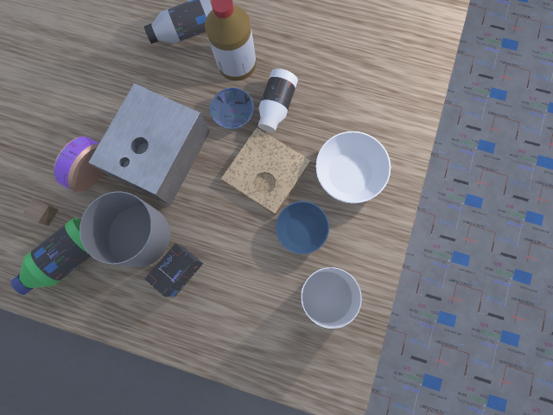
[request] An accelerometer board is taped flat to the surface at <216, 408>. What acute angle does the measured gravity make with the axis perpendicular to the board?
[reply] 90°
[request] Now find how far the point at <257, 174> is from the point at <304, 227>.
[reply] 5 in
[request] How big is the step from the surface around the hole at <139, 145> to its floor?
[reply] 1 in
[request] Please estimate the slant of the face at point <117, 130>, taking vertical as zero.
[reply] 90°
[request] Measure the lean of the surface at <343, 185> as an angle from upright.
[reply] 90°
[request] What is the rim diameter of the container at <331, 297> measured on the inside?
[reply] 3 in
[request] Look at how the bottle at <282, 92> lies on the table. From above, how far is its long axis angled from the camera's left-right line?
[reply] 72°
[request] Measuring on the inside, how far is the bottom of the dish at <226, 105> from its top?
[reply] 1 in
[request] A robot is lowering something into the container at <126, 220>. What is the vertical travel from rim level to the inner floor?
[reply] 4 in
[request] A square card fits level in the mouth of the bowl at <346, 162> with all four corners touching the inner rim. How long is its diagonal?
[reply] 4 in
